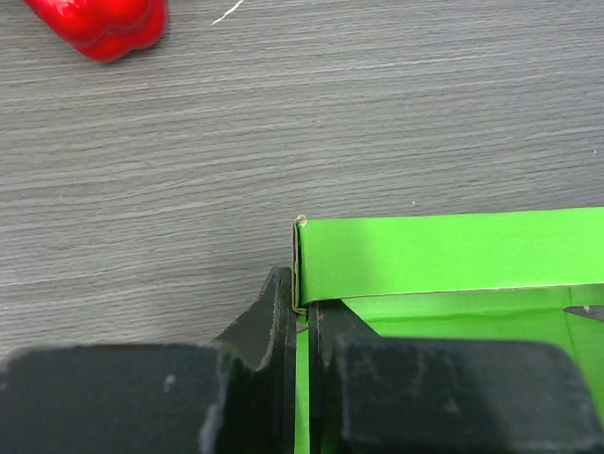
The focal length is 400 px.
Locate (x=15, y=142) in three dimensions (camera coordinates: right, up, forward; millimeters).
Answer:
(-140, 41, 193)

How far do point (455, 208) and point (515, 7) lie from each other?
0.135m

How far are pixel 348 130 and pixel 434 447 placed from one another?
0.187 meters

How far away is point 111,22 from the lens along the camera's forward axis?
17.5 cm

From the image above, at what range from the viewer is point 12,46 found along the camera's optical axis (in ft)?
0.680

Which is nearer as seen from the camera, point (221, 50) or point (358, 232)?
point (358, 232)

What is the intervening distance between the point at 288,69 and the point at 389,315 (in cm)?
13.7

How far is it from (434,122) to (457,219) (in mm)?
116

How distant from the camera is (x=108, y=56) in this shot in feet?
0.642

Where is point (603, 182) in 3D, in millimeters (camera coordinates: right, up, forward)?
(158, 23, 202)

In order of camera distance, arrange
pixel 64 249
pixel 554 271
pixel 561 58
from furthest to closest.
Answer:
pixel 561 58 > pixel 64 249 > pixel 554 271

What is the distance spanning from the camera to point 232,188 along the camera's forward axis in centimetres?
19.2

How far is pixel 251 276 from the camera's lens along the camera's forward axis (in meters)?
0.181

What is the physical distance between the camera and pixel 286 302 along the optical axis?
0.110m

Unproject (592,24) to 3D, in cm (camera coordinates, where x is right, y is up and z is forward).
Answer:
(17.2, 12.0, 22.9)

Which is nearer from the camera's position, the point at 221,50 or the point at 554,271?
the point at 554,271

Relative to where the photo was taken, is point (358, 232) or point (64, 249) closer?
point (358, 232)

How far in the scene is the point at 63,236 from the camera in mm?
182

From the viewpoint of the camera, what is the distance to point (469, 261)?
10.2 cm

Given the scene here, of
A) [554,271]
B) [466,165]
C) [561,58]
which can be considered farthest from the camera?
[561,58]

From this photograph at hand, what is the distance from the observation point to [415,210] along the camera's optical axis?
0.193 meters

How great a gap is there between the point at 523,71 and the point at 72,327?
0.264m

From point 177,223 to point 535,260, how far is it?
147 mm
